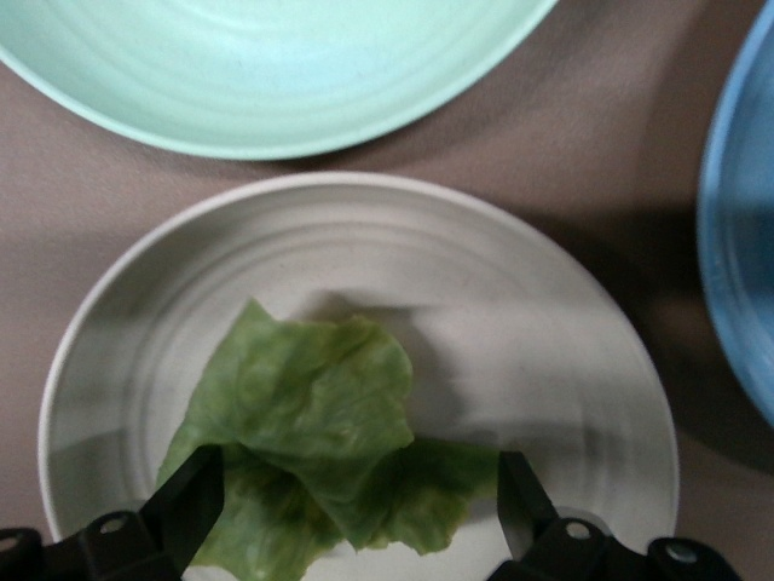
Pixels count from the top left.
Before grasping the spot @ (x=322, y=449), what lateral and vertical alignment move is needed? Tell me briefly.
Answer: 0.009 m left and 0.022 m up.
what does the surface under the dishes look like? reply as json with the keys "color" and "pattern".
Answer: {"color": "brownish", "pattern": "plain"}
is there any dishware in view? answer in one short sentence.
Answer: yes, there is dishware in view.
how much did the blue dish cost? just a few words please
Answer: can't tell from the photo
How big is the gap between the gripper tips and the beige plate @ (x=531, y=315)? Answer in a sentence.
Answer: The beige plate @ (x=531, y=315) is 0.081 m away.
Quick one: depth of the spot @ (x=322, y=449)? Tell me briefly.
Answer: 0.131 m, roughly.
